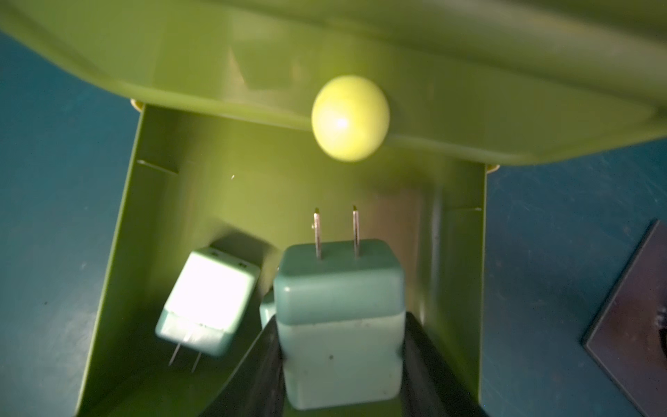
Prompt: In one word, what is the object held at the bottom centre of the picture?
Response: Plug

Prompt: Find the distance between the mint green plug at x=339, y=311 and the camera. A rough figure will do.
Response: 3 inches

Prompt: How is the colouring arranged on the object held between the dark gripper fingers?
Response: It is two-toned, with a darker green section at the top and a paler section below.

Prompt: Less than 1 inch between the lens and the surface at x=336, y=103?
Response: nope

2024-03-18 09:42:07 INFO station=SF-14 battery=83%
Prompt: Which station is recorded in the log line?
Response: The station recorded in the log line is SF-14.

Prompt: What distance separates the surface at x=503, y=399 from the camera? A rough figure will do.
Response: 7 inches

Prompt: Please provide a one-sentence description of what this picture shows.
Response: A dark gripper holds a pale green plug with two metal prongs over an open green compartment containing similar plugs, with a round yellow knob above, all on a dark blue surface.

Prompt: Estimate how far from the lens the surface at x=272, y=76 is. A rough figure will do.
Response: 3 inches

